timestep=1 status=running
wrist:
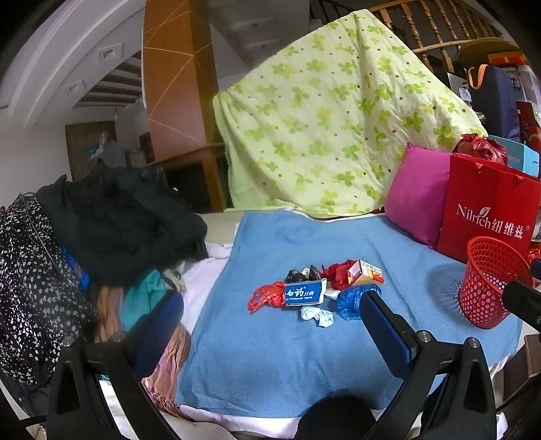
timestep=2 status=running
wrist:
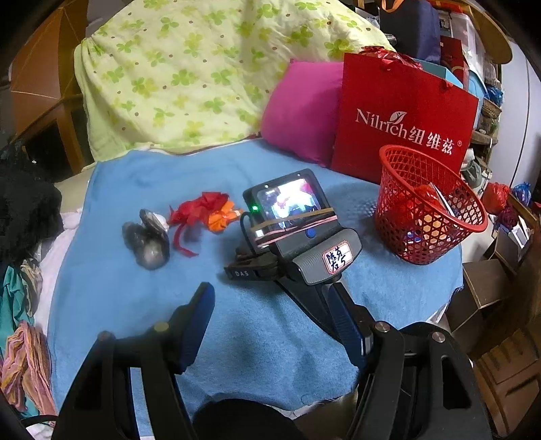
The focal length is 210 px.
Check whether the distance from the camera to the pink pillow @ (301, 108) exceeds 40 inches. No.
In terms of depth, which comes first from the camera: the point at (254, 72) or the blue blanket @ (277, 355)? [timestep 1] The blue blanket @ (277, 355).
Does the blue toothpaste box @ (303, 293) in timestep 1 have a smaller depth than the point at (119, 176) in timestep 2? Yes.
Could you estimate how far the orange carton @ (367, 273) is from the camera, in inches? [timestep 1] 17.3 inches.
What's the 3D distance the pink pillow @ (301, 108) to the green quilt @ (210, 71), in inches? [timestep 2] 23.9 inches.
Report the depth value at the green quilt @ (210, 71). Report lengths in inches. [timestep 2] 29.2 inches.
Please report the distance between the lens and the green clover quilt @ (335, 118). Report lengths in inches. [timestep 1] 39.9 inches.
